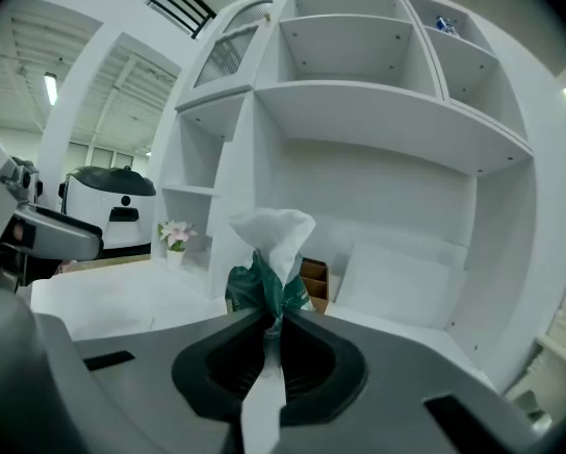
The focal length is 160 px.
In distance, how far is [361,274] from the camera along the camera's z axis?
1.378ft

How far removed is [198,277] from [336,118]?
56.5 cm

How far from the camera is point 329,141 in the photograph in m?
0.50

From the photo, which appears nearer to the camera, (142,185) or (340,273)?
(340,273)

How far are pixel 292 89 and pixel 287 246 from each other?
0.35 meters

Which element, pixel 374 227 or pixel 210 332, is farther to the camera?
pixel 374 227

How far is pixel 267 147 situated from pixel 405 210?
45.6 cm

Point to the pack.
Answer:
[265,280]

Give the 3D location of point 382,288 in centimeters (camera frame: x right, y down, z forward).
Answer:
(28.9, 17.7, 39.9)

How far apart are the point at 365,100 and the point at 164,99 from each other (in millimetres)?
2989

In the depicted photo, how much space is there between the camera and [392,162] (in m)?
0.43

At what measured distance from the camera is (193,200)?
0.52 m

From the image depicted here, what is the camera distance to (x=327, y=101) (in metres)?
0.29

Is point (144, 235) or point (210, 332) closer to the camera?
point (210, 332)

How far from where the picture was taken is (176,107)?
1.200 ft

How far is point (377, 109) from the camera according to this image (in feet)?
0.89

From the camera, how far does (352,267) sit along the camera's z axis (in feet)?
1.41

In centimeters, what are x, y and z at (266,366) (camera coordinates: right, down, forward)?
(-1.0, 9.8, 8.9)
